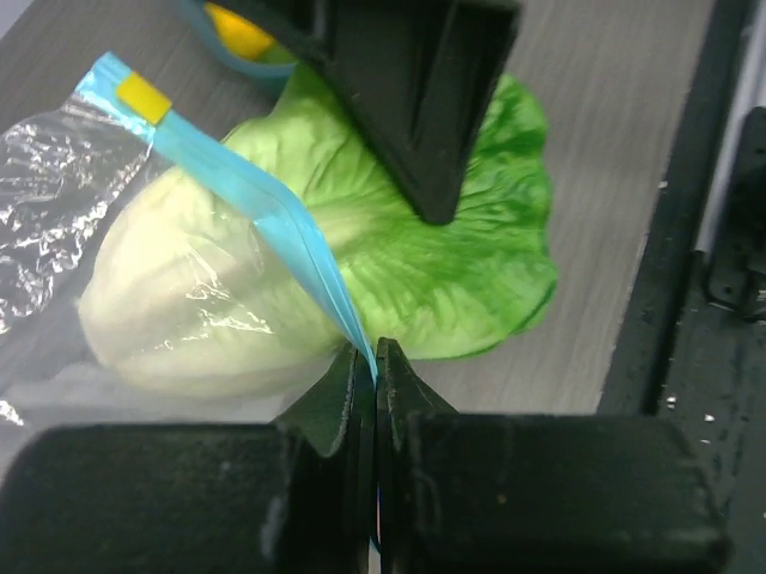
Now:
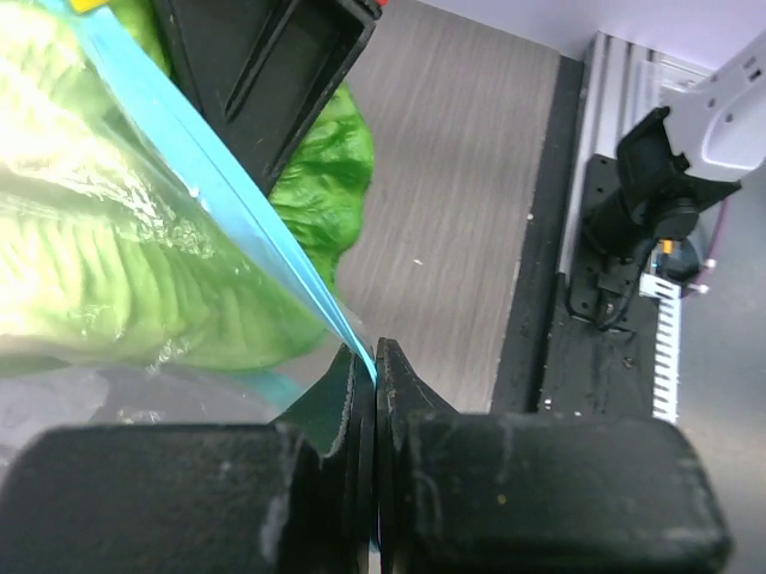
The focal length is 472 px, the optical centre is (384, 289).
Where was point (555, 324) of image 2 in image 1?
[687, 311]
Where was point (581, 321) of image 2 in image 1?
[721, 308]
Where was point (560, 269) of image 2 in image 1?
[698, 247]
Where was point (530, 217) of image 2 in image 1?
[664, 185]
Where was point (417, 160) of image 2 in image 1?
hidden
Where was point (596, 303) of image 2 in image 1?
[744, 288]
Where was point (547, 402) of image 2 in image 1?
[670, 400]
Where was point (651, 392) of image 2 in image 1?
out of view
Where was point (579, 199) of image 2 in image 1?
[730, 163]
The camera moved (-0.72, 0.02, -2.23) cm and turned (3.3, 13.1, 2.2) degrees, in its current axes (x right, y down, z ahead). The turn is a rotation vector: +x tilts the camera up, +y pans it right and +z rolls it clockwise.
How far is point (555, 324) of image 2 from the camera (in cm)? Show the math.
In image 1: (687, 311)
Lens distortion: small
Without the rotation = (687, 311) rotated by (-3.3, -13.1, -2.2) degrees = (554, 326)
Shift in y = 326 - 324 = 2 px, too small to triangulate
Estimated depth ~ 43.9 cm
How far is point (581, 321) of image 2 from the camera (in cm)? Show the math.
In image 1: (721, 308)
Lens distortion: small
Without the rotation = (721, 308) rotated by (-3.3, -13.1, -2.2) degrees = (580, 322)
Shift in x = 580 - 581 = -1 px, too small to triangulate
Estimated depth ~ 44.4 cm
